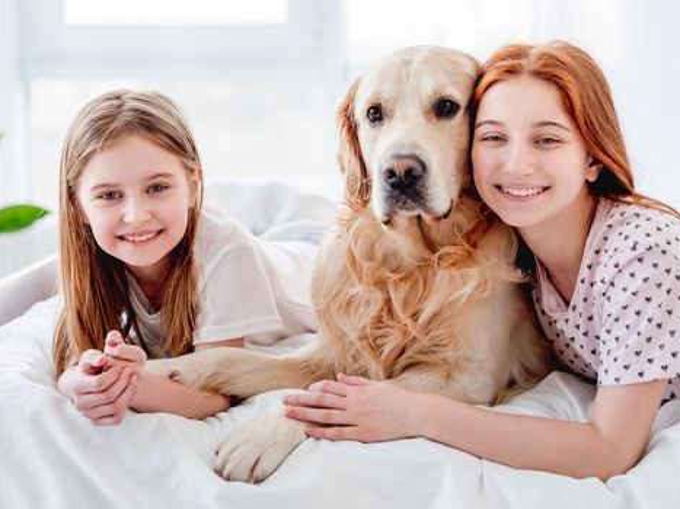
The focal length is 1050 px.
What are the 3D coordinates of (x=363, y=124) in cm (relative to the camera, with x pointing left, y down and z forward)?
(-4, -21, 167)

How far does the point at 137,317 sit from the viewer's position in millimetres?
1909

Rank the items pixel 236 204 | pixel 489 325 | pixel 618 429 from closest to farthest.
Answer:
1. pixel 618 429
2. pixel 489 325
3. pixel 236 204

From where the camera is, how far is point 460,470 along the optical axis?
53.6 inches

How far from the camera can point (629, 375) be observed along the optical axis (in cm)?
140

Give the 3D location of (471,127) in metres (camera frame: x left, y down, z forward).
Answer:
(-0.20, -0.20, 1.62)

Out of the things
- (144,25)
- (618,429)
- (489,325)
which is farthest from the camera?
(144,25)

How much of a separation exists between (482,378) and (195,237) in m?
0.55

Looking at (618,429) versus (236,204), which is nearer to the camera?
(618,429)

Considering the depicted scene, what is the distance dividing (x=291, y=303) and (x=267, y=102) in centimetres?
230

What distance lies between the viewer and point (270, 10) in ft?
12.9

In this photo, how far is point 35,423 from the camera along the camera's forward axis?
146 centimetres

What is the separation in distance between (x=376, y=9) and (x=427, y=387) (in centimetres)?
249

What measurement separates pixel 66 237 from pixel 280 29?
2.29m

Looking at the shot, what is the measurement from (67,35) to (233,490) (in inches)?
116

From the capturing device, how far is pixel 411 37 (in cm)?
386

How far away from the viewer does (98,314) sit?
5.78 ft

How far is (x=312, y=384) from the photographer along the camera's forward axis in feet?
5.42

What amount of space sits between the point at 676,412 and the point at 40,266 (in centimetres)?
134

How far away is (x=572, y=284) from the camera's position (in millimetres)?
1631

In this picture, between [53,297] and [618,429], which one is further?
[53,297]

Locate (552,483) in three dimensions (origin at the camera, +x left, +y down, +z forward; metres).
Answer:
(-0.27, 0.30, 1.35)

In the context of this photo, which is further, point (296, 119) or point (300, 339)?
point (296, 119)
